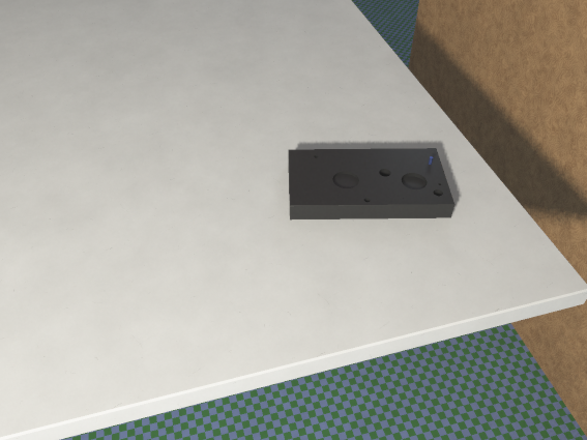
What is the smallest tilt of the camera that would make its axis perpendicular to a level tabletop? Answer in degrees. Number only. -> 44
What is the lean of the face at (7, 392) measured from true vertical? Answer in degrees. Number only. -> 90
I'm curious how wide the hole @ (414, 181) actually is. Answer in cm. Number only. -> 3
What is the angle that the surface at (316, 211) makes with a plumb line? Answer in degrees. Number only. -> 0
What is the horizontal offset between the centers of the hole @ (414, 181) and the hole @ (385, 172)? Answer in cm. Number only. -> 4
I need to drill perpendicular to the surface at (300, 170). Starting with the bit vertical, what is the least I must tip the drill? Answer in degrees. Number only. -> 0
